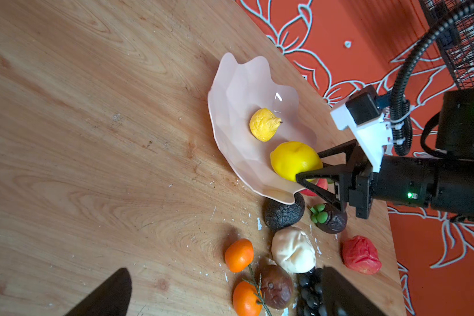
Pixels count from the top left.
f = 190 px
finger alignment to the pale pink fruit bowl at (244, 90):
Right 1.6 in, up 1.7 in.
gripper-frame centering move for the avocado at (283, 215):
Right 3.8 in, down 4.7 in.
